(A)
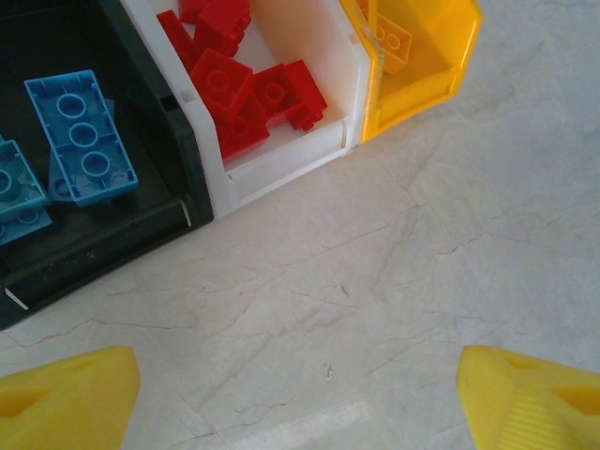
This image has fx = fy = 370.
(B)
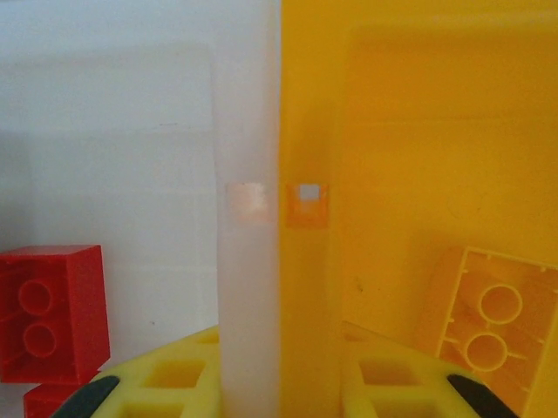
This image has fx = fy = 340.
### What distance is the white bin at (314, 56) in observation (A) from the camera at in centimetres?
25.4 cm

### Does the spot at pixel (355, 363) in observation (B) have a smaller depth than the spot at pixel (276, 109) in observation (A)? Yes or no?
yes

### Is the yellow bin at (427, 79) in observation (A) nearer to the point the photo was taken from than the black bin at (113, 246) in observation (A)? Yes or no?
no

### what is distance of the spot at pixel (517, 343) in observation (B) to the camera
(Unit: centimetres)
11.0 cm

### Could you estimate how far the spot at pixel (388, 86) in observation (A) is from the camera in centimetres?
32.0 cm

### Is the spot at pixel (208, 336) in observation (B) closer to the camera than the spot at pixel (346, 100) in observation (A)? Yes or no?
yes

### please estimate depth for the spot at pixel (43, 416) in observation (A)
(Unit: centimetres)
6.0 cm

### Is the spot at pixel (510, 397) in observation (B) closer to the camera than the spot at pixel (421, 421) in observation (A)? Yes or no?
yes

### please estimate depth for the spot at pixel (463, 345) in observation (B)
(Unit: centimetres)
10.7 cm

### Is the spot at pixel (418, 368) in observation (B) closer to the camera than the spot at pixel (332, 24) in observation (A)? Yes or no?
yes

